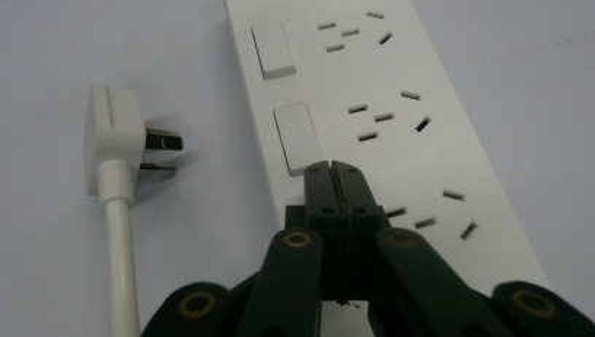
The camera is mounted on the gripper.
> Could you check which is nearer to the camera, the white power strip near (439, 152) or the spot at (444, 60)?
the white power strip near (439, 152)
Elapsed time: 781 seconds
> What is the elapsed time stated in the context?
The elapsed time is 781 seconds.
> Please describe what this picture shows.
The picture shows a black gripper in front of a white power strip with switches and sockets, with a white electrical plug and its cord lying to the left on a pale surface.
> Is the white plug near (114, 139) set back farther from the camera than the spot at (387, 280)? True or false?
true
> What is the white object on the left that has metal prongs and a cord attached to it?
It is an electrical plug.
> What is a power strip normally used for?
A power strip is normally used to supply electricity to several devices from a single wall outlet.
